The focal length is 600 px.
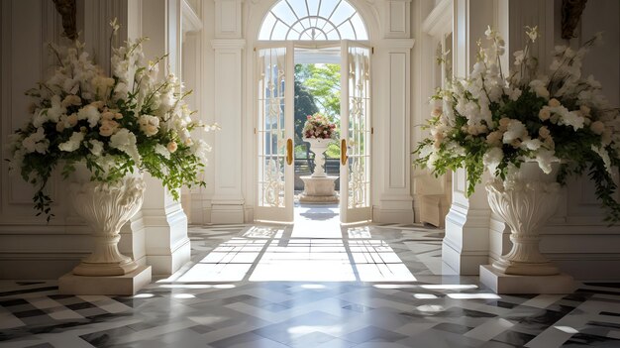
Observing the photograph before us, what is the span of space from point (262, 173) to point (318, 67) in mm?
14537

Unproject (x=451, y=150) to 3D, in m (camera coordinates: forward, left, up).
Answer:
(4.05, -0.96, 0.16)

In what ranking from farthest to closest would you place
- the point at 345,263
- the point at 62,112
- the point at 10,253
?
the point at 345,263 → the point at 10,253 → the point at 62,112

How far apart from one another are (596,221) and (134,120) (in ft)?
11.5

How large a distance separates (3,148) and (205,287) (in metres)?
1.72

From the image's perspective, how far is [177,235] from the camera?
16.5ft

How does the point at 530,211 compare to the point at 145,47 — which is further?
the point at 145,47

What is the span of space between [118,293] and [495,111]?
280 cm

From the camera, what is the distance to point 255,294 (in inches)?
159

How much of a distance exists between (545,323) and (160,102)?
9.25 feet

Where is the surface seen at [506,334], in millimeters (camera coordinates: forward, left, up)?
(3117, -1030, -840)

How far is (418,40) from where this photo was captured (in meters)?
8.73

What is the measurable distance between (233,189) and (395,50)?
3137 mm

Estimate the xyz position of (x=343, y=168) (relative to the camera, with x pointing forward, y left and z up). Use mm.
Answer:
(8578, -478, 86)

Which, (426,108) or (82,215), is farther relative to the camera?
(426,108)

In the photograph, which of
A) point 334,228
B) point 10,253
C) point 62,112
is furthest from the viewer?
point 334,228

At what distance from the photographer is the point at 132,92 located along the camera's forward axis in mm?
4461

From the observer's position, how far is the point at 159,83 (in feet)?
14.2

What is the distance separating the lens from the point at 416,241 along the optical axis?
673cm

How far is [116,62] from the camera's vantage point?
4051mm

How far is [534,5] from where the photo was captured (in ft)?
14.7

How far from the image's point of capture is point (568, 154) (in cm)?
376

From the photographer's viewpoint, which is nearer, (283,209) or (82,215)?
(82,215)
